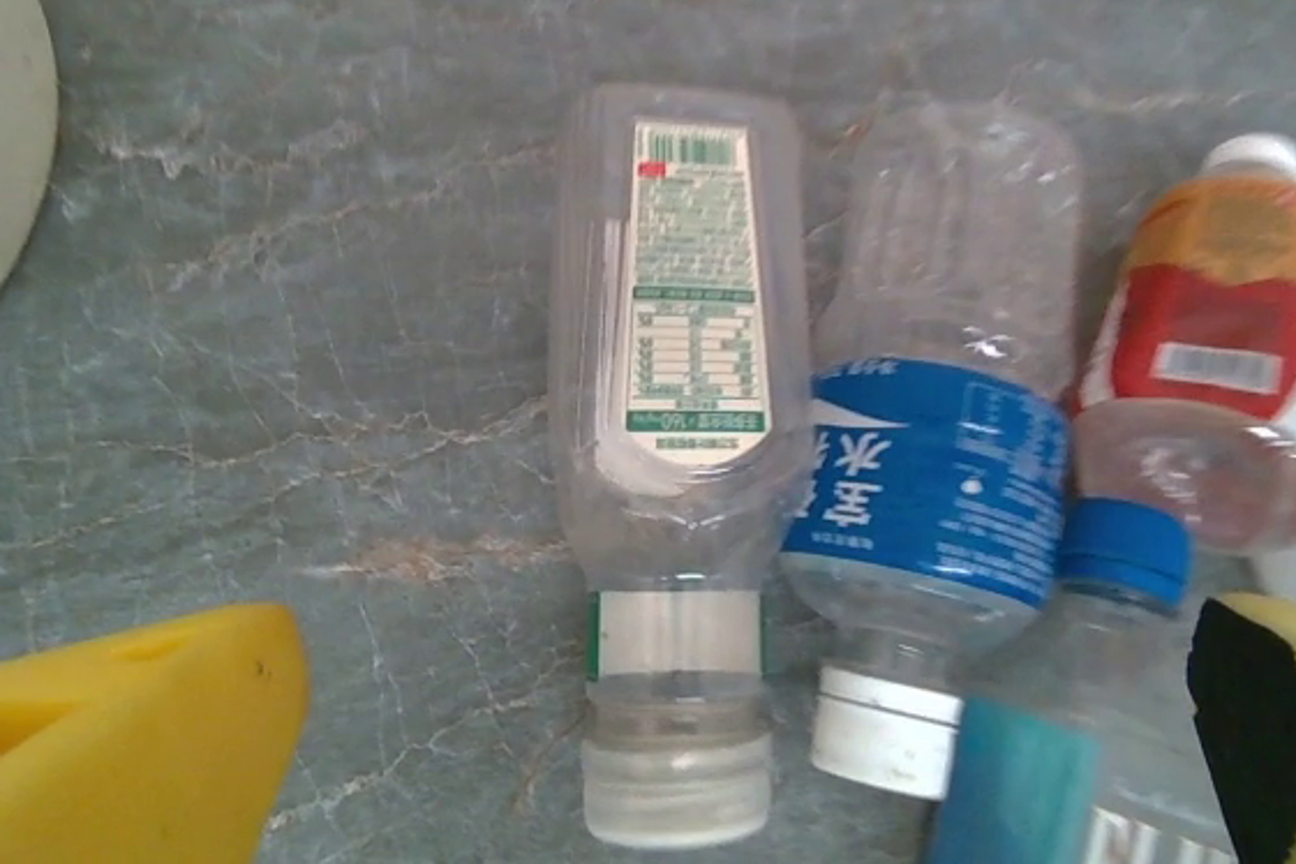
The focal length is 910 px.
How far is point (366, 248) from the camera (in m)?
0.243
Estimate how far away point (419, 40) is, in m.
0.265
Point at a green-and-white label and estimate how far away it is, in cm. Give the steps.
Pixel: (696, 380)
Edges: (697, 125), (697, 465)
Apparent span = 465 - 125 = 340 px
Actual span: about 7.6 cm
Distance from the camera = focal length * actual span / apparent span = 910 * 7.6 / 340 = 20.3 cm
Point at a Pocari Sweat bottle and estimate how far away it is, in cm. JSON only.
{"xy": [920, 546], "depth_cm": 18.6}
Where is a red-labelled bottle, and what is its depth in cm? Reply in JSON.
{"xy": [1209, 400], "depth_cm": 20.9}
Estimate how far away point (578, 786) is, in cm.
21.3
